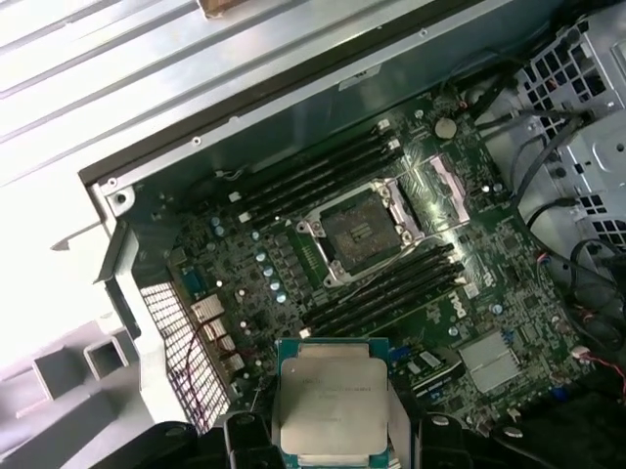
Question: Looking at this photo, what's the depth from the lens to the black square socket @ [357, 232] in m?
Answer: The depth of the black square socket @ [357, 232] is 0.355 m.

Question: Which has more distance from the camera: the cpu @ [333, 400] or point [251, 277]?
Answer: From the camera's viewpoint, the farther of point [251, 277] and the cpu @ [333, 400] is point [251, 277].

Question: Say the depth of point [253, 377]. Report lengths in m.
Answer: The depth of point [253, 377] is 0.346 m.

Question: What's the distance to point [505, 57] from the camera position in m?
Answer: The distance between the camera and point [505, 57] comes out to 0.348 m.

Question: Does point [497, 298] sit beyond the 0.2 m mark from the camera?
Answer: yes

